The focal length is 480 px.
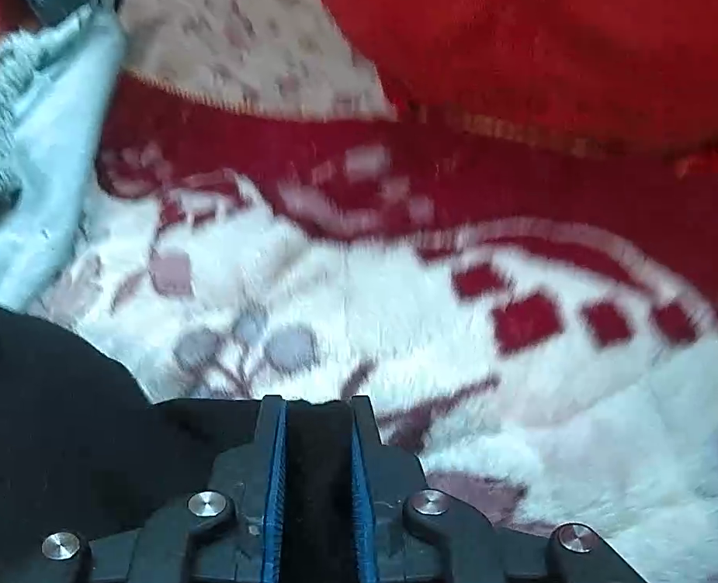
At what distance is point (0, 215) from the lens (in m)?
0.36

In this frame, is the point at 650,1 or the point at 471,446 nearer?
the point at 471,446

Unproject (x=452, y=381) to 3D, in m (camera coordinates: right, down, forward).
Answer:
(0.035, 0.034, 0.177)

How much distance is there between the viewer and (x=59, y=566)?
5.7cm

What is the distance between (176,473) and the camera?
0.14 m

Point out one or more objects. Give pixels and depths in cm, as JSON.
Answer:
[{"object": "pants", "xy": [31, 422], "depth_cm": 15.8}]

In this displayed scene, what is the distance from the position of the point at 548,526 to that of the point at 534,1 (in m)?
0.26

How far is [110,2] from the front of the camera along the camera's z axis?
473mm

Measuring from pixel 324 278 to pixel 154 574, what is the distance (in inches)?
7.11

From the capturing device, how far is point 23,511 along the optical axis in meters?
0.13

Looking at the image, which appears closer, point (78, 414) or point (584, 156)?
point (78, 414)

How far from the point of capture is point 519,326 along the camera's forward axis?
183 millimetres

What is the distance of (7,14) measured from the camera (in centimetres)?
64.5

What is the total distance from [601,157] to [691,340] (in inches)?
5.00

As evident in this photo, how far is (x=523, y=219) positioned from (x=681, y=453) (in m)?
0.13

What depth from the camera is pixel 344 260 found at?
0.24 meters

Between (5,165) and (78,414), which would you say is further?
(5,165)

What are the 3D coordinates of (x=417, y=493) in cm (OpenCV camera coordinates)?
(1.1, 3.7, 8.3)
